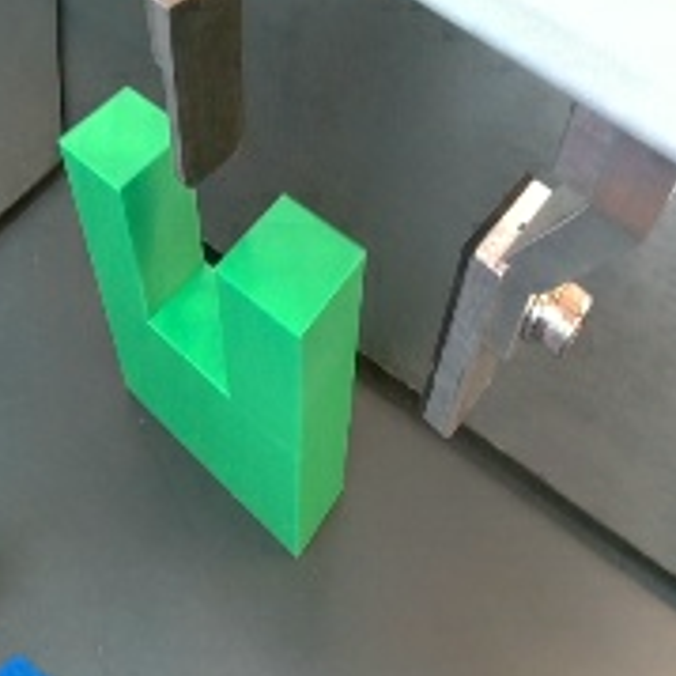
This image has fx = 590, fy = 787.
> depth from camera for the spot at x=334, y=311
About 6.4 inches from the camera.
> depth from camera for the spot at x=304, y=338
About 6.0 inches from the camera.
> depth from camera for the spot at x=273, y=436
About 7.4 inches from the camera.
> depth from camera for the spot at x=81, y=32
About 12.9 inches from the camera.
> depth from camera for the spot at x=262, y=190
About 11.4 inches from the camera.
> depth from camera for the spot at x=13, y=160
About 12.1 inches from the camera.
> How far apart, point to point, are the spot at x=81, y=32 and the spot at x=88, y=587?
Close to 9.3 inches.
